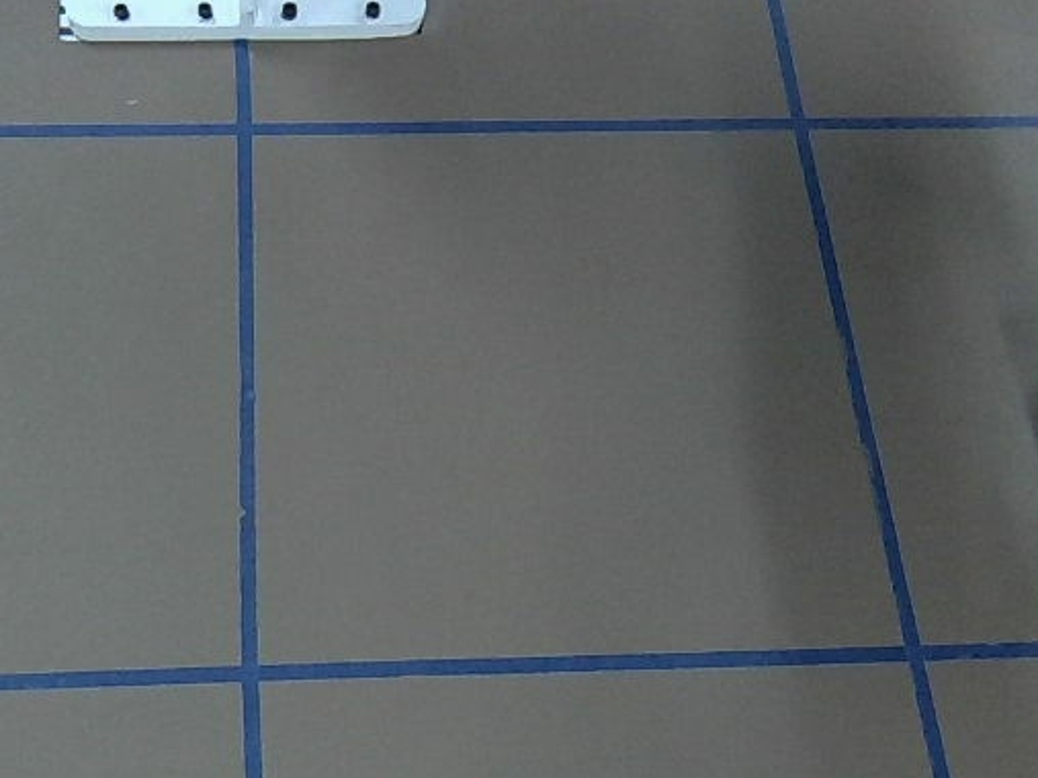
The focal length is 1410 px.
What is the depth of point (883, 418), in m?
0.925
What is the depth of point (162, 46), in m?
1.020
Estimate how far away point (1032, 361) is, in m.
0.955
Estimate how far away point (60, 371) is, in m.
0.916
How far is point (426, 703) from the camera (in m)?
0.831
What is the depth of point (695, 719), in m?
0.837
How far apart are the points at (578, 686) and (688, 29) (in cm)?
52.3
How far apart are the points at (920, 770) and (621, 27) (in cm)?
57.3
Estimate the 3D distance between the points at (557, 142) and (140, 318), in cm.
32.7
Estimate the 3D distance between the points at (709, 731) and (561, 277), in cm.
32.2
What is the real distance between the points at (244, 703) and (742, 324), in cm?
42.3
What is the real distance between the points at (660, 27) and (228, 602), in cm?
55.7
